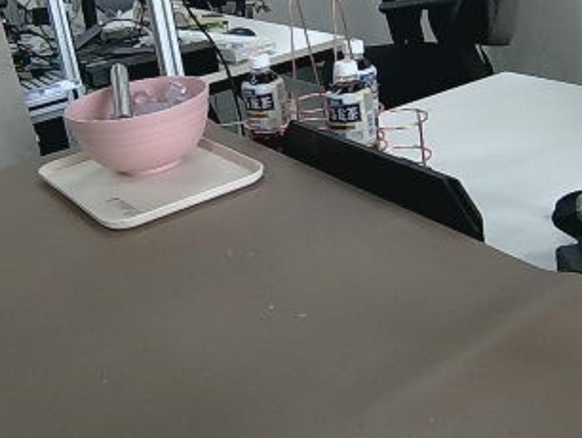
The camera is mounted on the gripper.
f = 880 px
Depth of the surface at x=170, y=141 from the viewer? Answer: 1.157 m
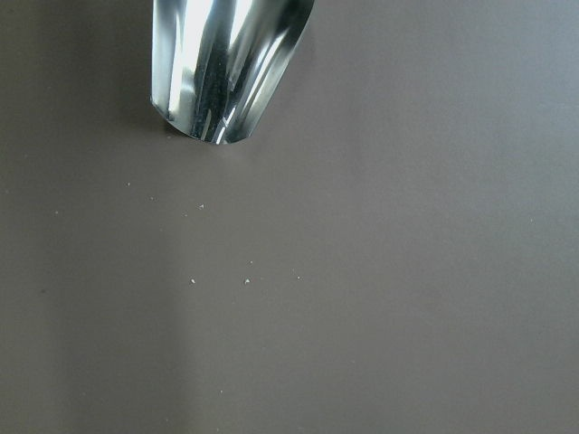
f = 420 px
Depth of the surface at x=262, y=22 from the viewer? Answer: 0.265 m
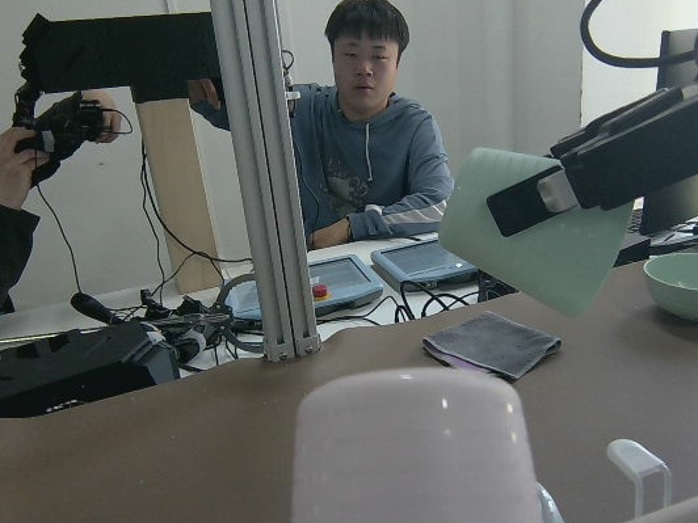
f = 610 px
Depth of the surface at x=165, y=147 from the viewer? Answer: 1.232 m
